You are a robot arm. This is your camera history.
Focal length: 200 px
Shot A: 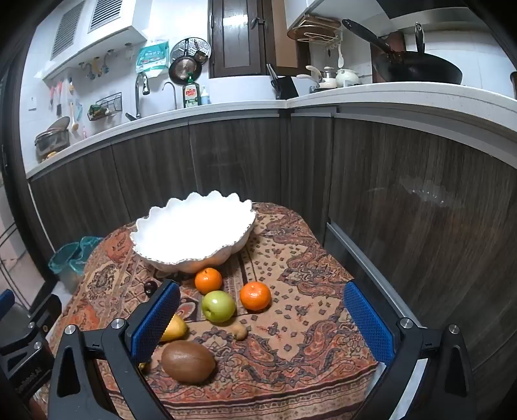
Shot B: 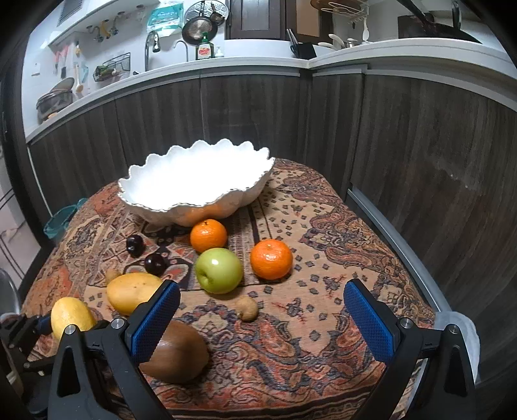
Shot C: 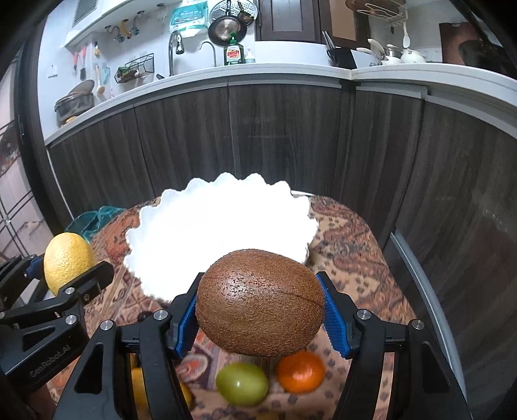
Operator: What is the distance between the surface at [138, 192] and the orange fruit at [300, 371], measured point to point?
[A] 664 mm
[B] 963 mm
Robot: B
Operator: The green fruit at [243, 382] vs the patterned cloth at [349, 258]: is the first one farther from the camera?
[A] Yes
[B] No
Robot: B
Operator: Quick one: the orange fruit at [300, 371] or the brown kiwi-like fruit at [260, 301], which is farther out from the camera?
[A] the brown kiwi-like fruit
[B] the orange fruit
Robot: B
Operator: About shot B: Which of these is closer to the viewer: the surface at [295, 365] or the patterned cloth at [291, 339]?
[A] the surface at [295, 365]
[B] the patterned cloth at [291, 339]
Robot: A
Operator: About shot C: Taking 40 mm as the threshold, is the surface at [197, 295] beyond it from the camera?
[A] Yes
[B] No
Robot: A
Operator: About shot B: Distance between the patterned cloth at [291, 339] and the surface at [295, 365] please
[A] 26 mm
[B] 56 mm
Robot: A
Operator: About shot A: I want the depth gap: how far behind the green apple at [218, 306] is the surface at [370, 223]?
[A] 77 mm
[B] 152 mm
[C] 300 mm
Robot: B
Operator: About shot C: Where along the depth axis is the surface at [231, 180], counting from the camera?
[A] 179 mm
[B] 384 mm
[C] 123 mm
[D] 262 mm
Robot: B
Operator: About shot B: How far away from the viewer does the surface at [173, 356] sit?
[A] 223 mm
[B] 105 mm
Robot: B
